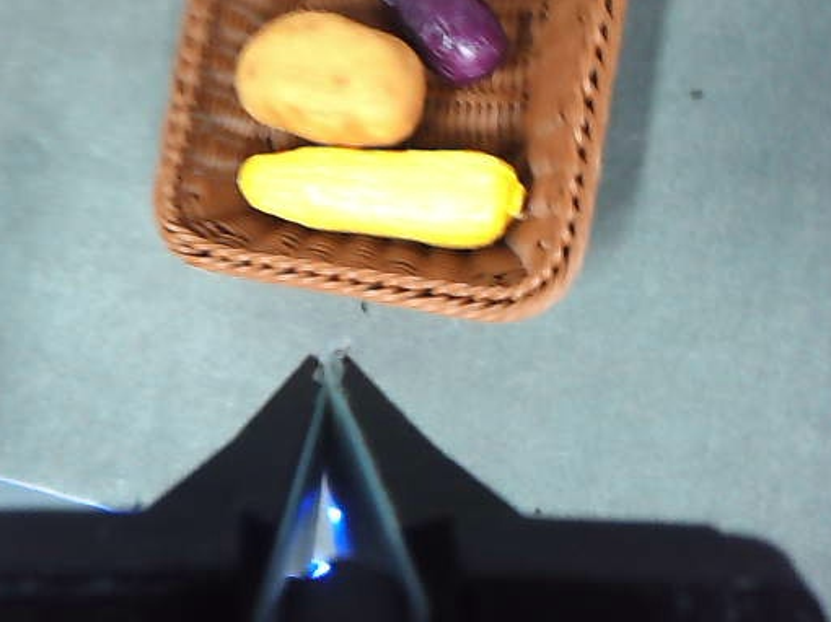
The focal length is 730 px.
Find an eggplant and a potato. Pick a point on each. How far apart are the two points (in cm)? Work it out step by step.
Eggplant: pixel (452, 28), depth ~ 32.1 cm
Potato: pixel (321, 77), depth ~ 31.5 cm
Gap across the image ~ 6.1 cm
Depth gap = 32.1 - 31.5 = 0.6 cm
Straight-line distance = sqrt(gap across the image**2 + depth gap**2) = sqrt(6.1**2 + 0.6**2) = 6.1 cm
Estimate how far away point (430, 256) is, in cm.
33.1
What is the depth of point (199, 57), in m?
0.342
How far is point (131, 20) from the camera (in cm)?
42.7
